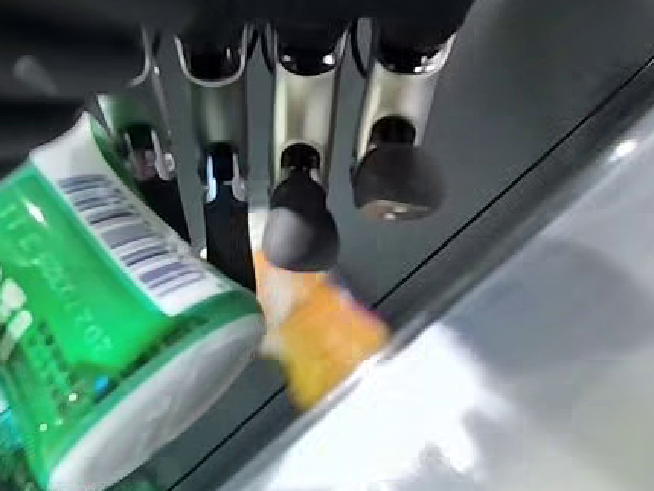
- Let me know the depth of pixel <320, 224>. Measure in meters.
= 0.130
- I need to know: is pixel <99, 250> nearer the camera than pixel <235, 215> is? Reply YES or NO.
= YES
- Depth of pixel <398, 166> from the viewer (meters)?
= 0.121
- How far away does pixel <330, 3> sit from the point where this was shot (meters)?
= 0.070
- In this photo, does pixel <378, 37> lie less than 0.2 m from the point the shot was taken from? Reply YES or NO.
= YES
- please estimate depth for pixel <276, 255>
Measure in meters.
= 0.128
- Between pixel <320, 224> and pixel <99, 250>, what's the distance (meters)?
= 0.060
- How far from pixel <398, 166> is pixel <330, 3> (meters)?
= 0.055
